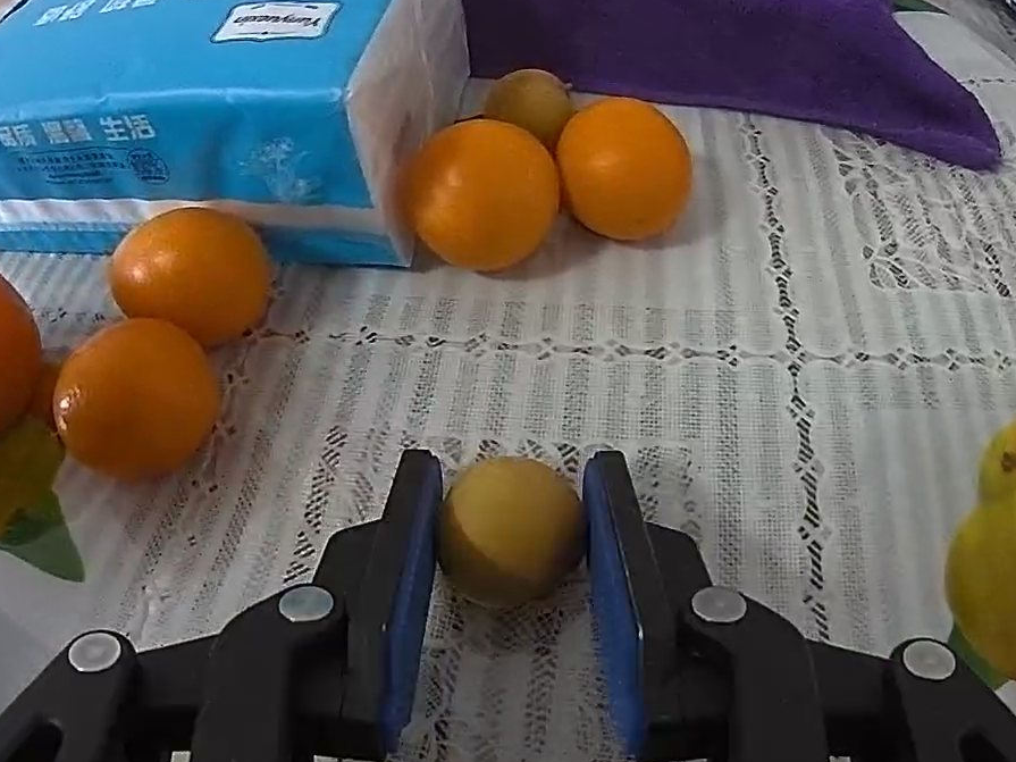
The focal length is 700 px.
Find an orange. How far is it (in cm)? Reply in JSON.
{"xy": [627, 166], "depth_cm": 15.4}
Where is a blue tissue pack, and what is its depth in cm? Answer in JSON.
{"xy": [268, 78], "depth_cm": 12.9}
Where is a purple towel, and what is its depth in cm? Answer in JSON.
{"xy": [779, 17], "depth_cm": 18.3}
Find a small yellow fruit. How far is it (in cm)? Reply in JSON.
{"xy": [513, 529], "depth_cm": 10.2}
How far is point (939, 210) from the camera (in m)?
0.17
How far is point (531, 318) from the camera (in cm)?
15.7
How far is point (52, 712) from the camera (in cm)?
5.0
